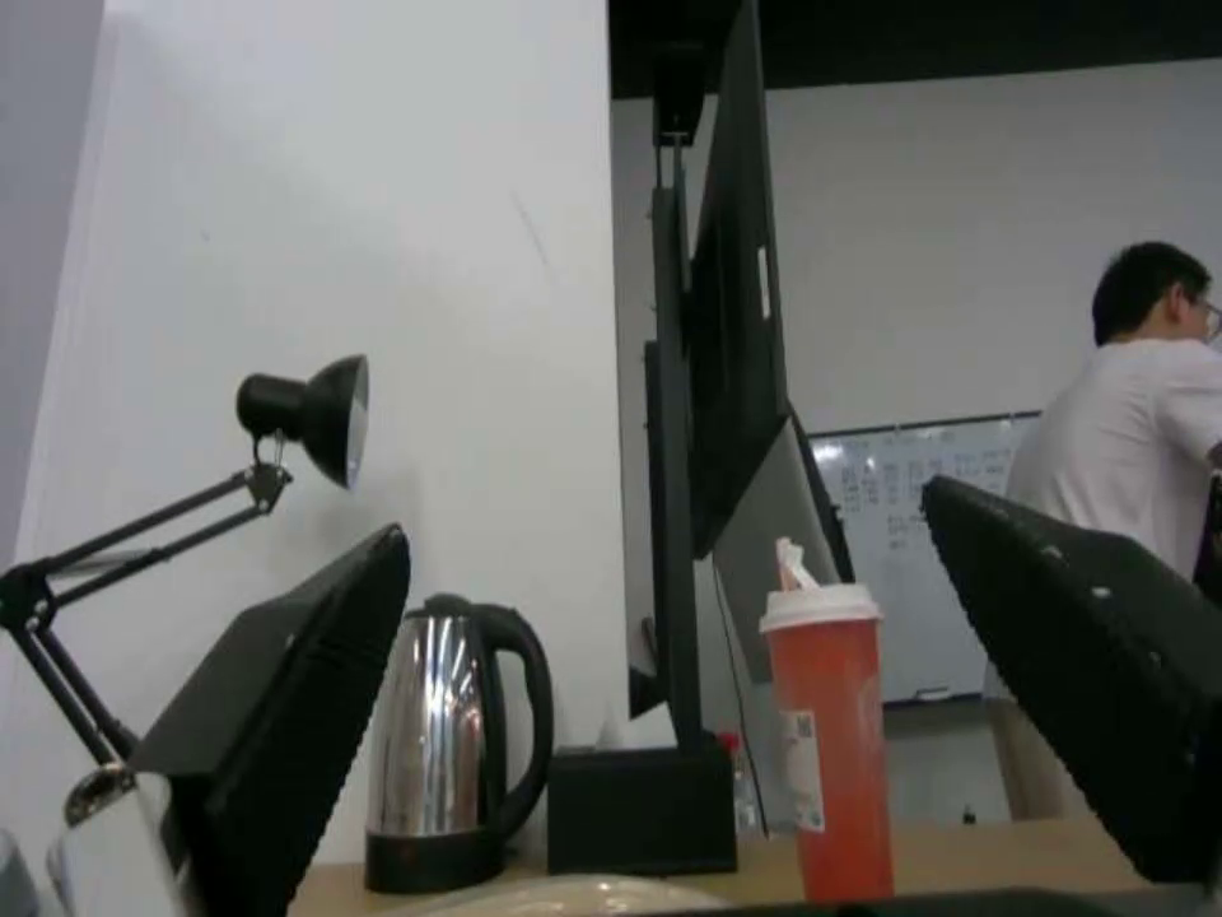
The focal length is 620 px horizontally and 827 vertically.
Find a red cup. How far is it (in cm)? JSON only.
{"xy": [821, 632], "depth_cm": 42.7}
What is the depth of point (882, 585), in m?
2.619
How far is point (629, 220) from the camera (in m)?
3.097
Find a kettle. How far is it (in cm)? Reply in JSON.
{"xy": [443, 813], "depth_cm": 64.1}
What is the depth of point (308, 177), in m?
0.949
